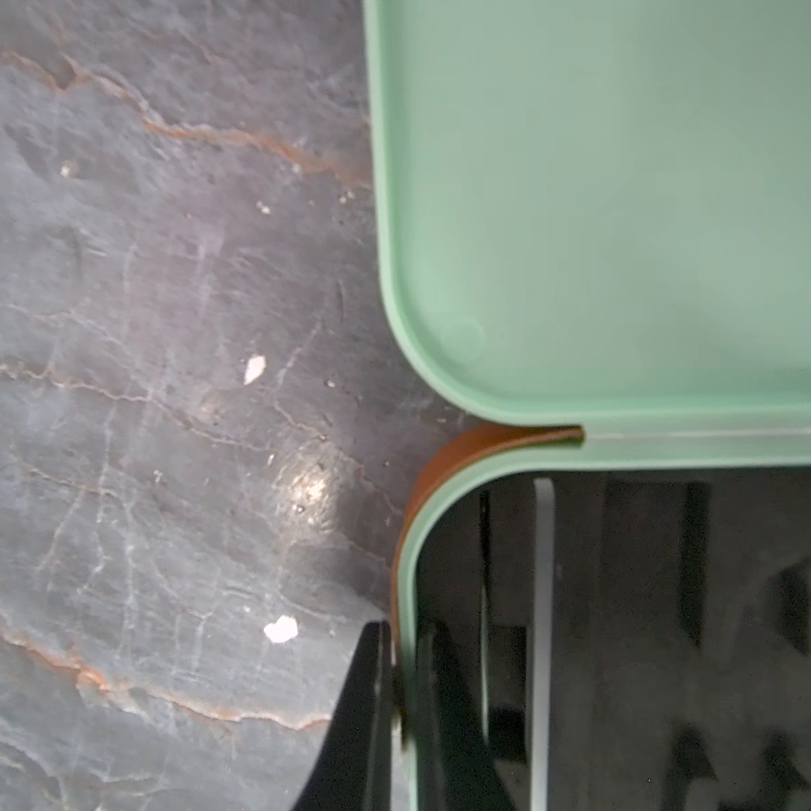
How far left/right must the TCP travel to sit in line with the black foam insert in centimetres? A rough figure will do.
=> Right 7 centimetres
How far the fingers are from the mint green case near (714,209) in centimetres? A rough figure will do.
=> 10 centimetres
